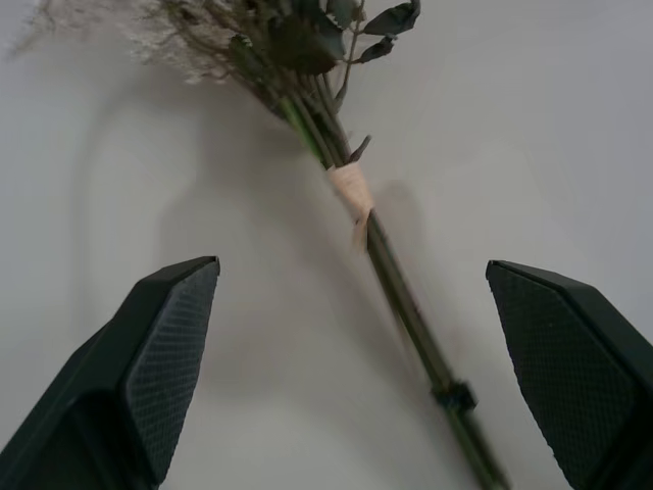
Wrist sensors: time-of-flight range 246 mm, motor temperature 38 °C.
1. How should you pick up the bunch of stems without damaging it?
I should grip it gently around the bare stems and keep clear of the delicate flowers and leaves.
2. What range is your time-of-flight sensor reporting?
246 mm
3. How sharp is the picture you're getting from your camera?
It's somewhat soft and blurry, most noticeably along the lower part of the stems.
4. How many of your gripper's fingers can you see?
I can see two, one on each side.
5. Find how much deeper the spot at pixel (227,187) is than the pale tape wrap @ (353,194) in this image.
Something like 0.029 m.
